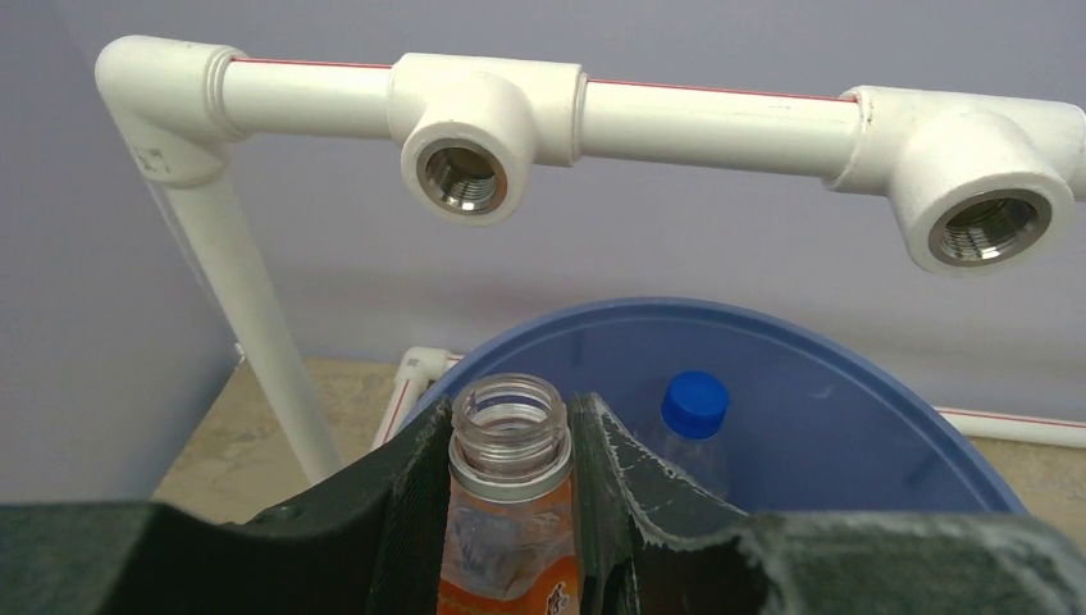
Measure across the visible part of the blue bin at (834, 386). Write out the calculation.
Physical size ≈ 21.6 cm
Edge pixels: (496, 339), (1007, 484)
Size in pixels = √((1007 - 496)² + (484 - 339)²) = 531 px
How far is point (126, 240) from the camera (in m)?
0.463
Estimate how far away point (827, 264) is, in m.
0.477
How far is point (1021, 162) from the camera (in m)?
0.145
